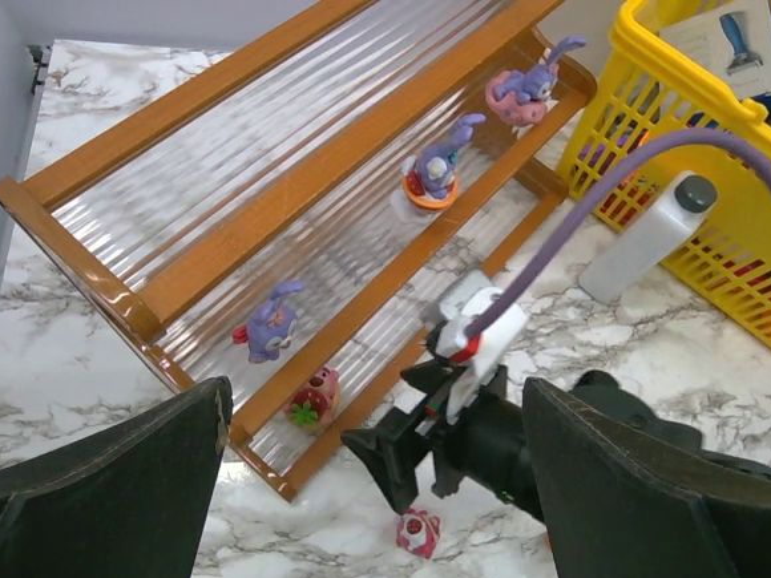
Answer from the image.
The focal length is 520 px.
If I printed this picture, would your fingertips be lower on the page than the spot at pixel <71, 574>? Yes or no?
no
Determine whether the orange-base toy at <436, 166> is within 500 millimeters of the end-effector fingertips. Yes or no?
yes
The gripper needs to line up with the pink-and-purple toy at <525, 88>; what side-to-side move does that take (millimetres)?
124 millimeters to the right
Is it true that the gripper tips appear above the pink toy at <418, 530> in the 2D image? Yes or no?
yes
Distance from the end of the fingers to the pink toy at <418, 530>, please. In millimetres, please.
373 millimeters
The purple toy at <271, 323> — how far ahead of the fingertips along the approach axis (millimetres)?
133 millimeters
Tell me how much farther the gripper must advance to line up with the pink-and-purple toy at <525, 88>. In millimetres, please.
387 millimeters
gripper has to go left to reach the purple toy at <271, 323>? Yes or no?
yes
